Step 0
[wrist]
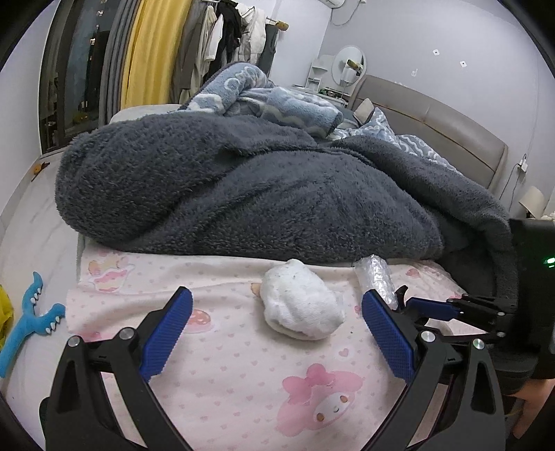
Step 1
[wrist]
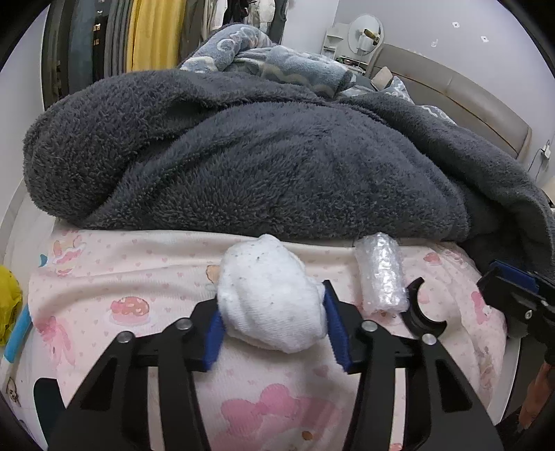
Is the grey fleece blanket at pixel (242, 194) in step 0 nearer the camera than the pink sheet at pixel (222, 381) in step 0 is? no
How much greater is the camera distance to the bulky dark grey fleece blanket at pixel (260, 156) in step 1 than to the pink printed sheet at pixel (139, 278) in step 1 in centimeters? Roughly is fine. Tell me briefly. Approximately 3 centimeters.
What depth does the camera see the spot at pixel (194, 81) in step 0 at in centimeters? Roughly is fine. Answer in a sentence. Its depth is about 124 centimeters.
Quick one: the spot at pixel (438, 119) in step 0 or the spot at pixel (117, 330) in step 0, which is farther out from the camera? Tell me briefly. the spot at pixel (438, 119) in step 0
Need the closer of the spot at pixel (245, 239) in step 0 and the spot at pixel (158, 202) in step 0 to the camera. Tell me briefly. Looks like the spot at pixel (158, 202) in step 0.
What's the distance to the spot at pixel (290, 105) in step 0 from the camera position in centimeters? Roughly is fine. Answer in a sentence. The camera is 44 centimeters from the spot at pixel (290, 105) in step 0.
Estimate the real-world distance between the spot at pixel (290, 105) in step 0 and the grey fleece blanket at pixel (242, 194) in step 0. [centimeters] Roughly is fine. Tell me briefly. Approximately 37 centimeters.
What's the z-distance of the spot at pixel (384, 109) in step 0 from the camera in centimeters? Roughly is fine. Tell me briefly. 147 centimeters, roughly.
